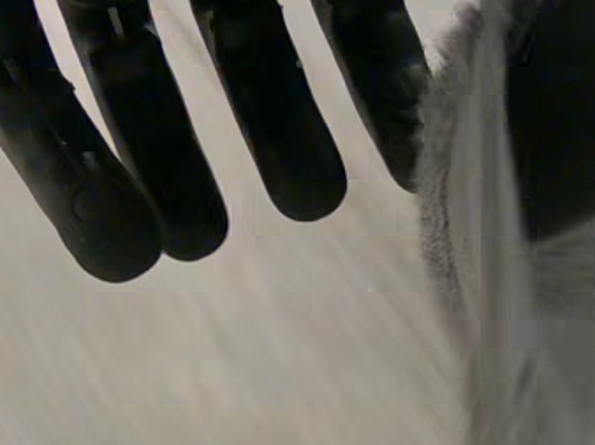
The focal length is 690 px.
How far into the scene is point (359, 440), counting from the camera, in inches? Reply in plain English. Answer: The camera is separated from point (359, 440) by 19.2 inches.
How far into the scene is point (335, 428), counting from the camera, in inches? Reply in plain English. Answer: The camera is separated from point (335, 428) by 19.3 inches.
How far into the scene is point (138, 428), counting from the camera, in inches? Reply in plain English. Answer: The camera is separated from point (138, 428) by 18.8 inches.
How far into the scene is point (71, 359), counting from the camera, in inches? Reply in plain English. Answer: The camera is separated from point (71, 359) by 19.6 inches.
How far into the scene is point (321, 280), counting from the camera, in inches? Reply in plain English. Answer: The camera is separated from point (321, 280) by 21.2 inches.
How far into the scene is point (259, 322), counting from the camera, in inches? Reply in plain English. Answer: The camera is separated from point (259, 322) by 20.4 inches.
